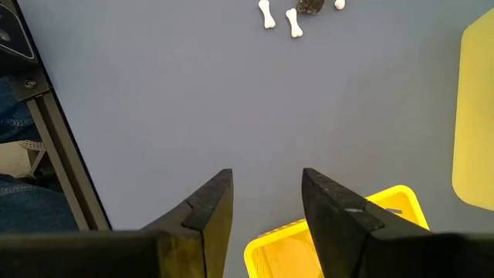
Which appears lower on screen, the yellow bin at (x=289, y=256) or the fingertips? The yellow bin at (x=289, y=256).
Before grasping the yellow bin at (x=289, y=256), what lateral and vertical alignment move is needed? Right: 24 mm, down: 101 mm.
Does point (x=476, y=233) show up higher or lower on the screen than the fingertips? Lower.
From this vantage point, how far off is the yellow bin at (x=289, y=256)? 198 mm.
